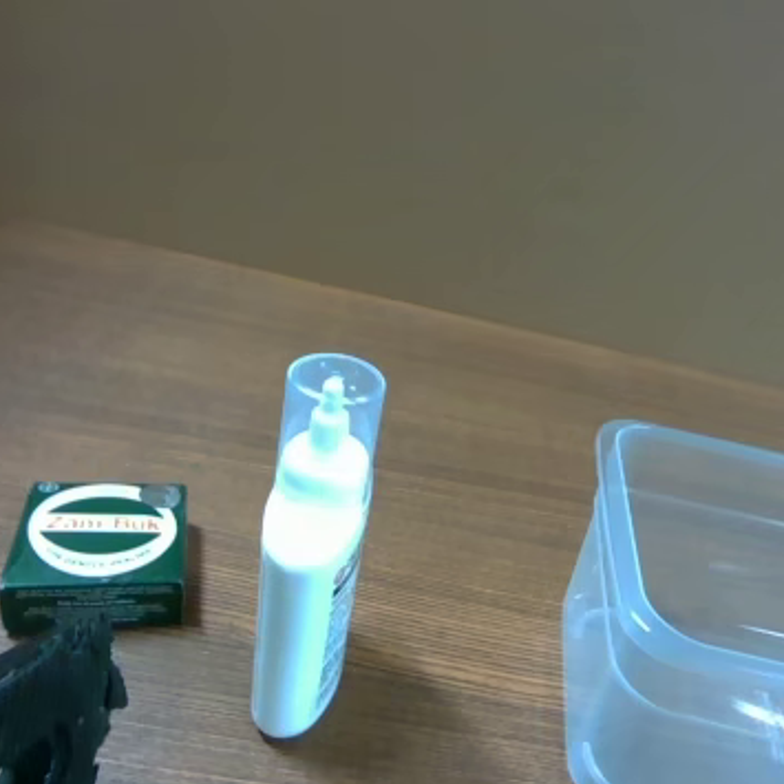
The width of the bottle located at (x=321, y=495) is 0.028 meters.
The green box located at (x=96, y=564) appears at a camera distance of 0.275 meters.
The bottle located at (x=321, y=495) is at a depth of 0.211 meters.
